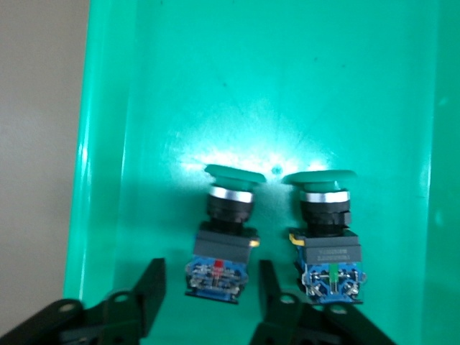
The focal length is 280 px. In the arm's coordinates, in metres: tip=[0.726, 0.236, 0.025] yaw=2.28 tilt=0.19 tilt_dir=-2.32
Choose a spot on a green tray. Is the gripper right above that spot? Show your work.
Green tray: pixel (287, 86)
Going straight down, the gripper lands at: (213, 274)
Error right in the image ≈ 0.051 m
Error up in the image ≈ 0.121 m
Image right, in the arm's axes = (cos(yaw), sin(yaw)) = (cos(2.28), sin(2.28)) = (-0.651, 0.759)
Image up, in the arm's axes = (-sin(yaw), cos(yaw)) = (-0.759, -0.651)
Move = error right · image right + error up · image up = 0.051 · (-0.651, 0.759) + 0.121 · (-0.759, -0.651) = (-0.125, -0.040) m
Goal = tip + move = (0.726, 0.236) + (-0.125, -0.040) = (0.601, 0.196) m
Length of the move = √((-0.125)² + (-0.040)²) = 0.131 m
Lined up (within 0.02 m)? 0.131 ≥ 0.02, so no
